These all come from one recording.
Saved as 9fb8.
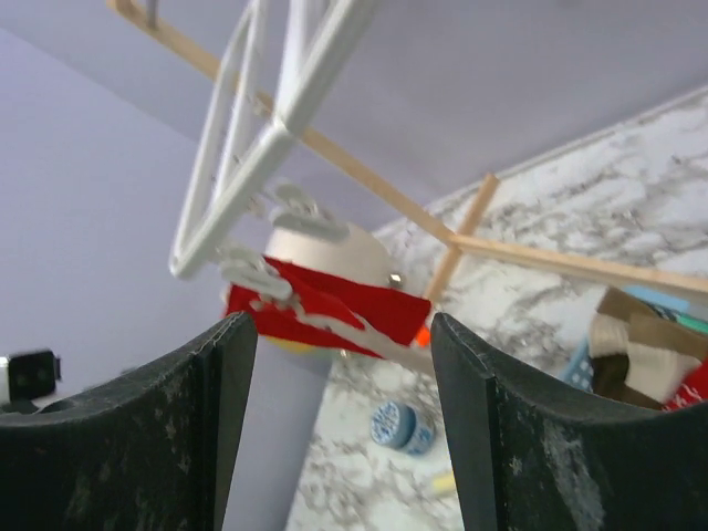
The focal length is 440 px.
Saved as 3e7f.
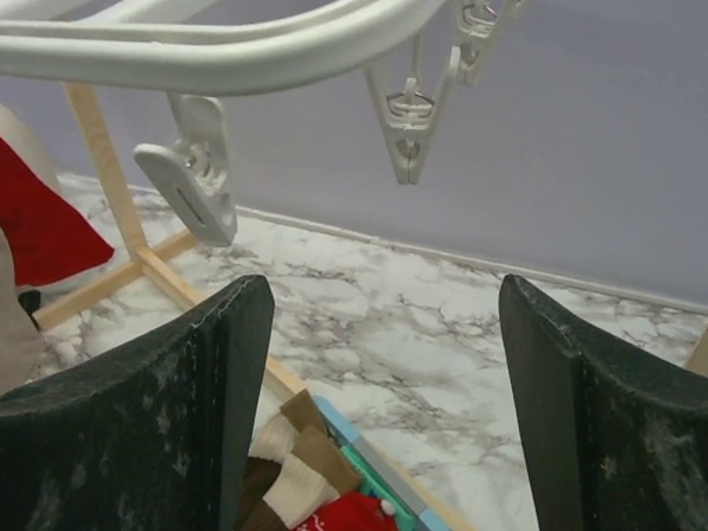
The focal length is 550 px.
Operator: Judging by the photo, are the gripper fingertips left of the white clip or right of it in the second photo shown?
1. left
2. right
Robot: 2
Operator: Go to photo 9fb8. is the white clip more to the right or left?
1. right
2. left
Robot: 2
